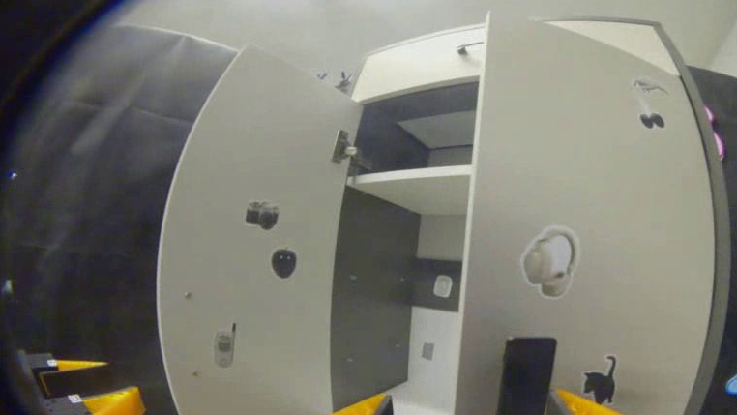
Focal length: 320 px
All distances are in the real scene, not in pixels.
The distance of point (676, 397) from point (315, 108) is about 0.595 m.
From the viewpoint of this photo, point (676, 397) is 0.119 m away.
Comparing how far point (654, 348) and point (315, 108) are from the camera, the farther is point (315, 108).
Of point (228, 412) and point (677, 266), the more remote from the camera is point (228, 412).
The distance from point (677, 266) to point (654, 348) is 0.088 m.
